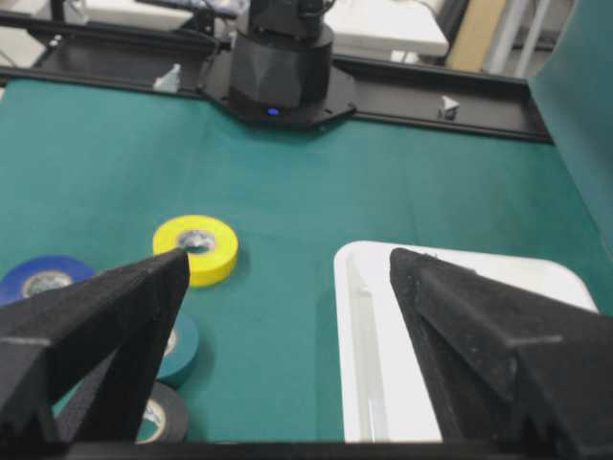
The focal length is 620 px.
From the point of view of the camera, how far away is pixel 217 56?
33.14 inches

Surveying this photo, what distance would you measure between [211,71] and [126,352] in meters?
0.718

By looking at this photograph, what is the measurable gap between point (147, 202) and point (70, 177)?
0.085m

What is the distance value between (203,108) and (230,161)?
120mm

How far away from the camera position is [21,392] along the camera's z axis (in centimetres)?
7.9

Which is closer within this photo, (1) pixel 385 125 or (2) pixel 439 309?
(2) pixel 439 309

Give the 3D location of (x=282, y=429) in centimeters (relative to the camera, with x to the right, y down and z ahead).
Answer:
(-1.6, 13.2, 42.8)

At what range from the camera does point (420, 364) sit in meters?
0.133

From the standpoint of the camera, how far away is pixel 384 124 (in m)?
0.799

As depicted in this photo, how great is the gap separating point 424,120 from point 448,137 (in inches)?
1.54

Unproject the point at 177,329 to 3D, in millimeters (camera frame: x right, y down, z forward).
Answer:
(-95, 67, 461)

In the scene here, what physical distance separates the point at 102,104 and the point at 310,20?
0.869 feet

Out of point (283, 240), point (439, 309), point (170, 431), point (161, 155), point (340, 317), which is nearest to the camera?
point (439, 309)

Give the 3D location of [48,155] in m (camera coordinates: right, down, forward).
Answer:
(-0.264, -0.085, 0.639)

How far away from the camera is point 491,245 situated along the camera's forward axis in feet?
2.061

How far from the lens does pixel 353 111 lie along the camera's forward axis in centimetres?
79.2

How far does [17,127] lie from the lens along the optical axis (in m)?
0.671

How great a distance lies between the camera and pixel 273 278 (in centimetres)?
54.6

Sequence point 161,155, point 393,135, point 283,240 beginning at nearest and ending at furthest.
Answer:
point 283,240 < point 161,155 < point 393,135

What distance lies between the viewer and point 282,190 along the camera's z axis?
0.651 m

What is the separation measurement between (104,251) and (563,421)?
0.507m

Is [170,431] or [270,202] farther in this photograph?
[270,202]

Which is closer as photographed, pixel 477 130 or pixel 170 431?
pixel 170 431
